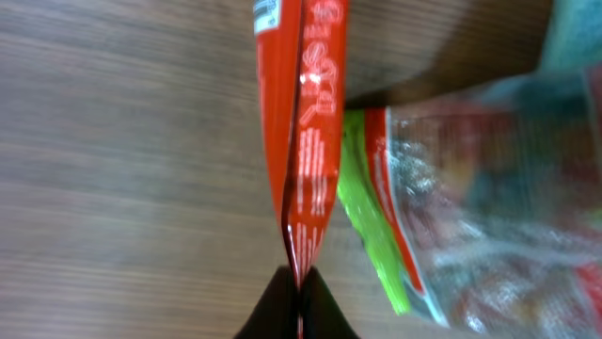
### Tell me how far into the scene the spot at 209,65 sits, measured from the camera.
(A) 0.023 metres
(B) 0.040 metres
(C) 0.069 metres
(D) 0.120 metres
D

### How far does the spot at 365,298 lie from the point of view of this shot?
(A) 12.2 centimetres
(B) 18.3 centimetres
B

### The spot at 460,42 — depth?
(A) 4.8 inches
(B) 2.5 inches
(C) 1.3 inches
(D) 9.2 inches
A

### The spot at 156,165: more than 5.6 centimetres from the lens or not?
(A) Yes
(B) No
A

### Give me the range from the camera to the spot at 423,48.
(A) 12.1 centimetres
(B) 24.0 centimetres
A

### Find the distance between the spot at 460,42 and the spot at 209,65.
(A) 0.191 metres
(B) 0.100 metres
B

